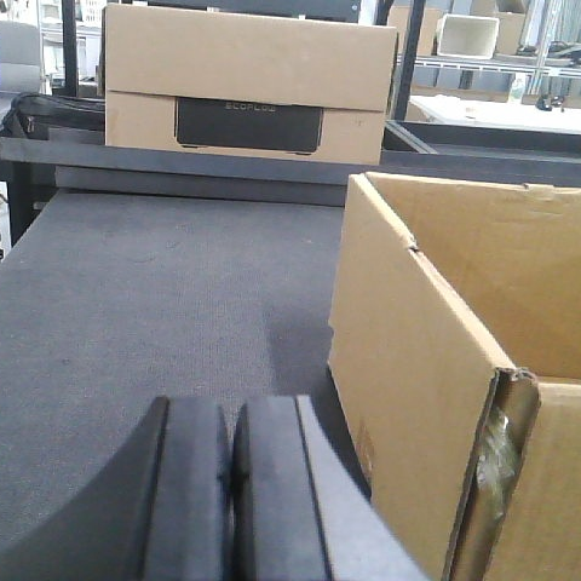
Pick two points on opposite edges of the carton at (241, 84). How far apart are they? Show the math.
Physical size ≈ 46.6 cm
Edge pixels: (104, 73), (387, 97)
Size in pixels = √((387 - 104)² + (97 - 73)²) = 284 px
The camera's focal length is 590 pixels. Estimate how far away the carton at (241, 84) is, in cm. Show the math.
Distance = focal length · physical size / size in pixels = 590 · 46.6 / 284 = 96.8 cm
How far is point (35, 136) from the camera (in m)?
1.355
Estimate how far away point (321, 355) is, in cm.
60.4
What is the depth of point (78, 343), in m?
0.599
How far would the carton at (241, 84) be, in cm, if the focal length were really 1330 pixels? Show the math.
Distance = focal length · physical size / size in pixels = 1330 · 46.6 / 284 = 218.2 cm
